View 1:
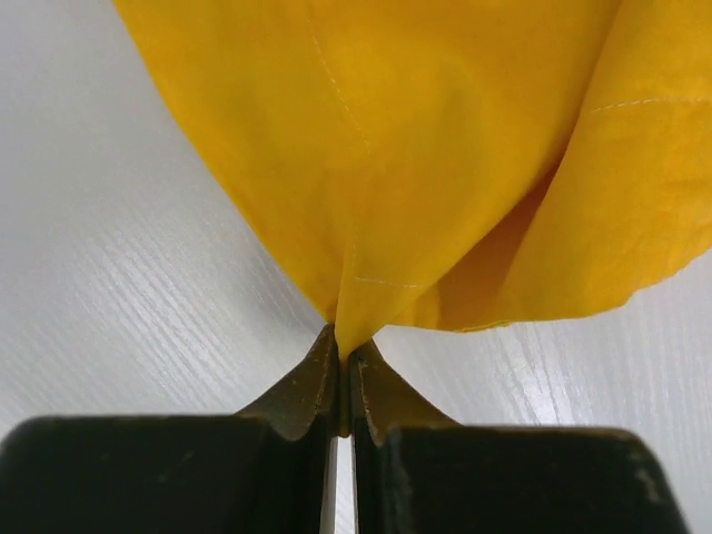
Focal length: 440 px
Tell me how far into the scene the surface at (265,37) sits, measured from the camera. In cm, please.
10.9 centimetres
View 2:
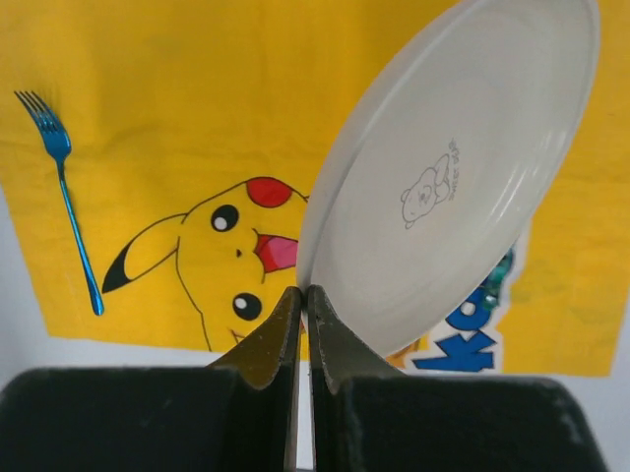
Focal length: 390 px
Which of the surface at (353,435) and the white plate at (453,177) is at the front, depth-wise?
the surface at (353,435)
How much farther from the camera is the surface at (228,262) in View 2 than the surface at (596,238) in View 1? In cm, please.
22.1 centimetres
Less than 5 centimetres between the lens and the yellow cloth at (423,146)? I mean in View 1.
nope
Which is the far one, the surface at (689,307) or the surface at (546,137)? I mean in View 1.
the surface at (689,307)
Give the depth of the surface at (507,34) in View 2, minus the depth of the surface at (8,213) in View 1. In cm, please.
2.7 centimetres
